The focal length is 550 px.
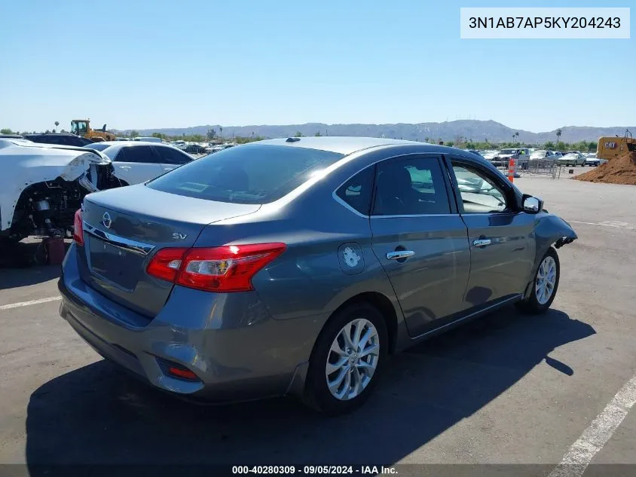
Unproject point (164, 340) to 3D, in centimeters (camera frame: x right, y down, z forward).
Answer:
(-77, 51, 274)

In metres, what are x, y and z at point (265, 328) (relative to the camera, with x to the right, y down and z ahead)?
(-0.27, 0.46, 2.80)

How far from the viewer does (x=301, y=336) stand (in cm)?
296

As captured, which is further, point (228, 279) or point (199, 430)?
point (199, 430)

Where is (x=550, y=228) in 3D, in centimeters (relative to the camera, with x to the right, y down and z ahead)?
(225, -9, 529)

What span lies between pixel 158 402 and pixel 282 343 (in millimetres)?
1126

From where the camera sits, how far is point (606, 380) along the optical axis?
4.15 m

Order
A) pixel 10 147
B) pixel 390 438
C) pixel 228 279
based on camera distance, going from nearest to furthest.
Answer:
pixel 228 279 < pixel 390 438 < pixel 10 147

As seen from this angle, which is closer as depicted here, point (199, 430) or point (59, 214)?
point (199, 430)

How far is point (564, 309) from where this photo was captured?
5869mm

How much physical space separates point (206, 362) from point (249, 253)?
58cm

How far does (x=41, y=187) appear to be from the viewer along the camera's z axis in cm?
708

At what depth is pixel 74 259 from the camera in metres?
3.51

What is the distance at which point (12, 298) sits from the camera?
5.61 meters

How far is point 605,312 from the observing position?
229 inches

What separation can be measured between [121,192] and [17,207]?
4.12m

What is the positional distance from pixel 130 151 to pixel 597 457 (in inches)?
408

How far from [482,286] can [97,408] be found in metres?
2.93

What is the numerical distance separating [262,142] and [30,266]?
4.38 m

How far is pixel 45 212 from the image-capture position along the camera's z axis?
23.2 feet

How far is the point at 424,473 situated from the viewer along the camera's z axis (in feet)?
9.44

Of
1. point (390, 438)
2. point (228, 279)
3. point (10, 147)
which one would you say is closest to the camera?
point (228, 279)
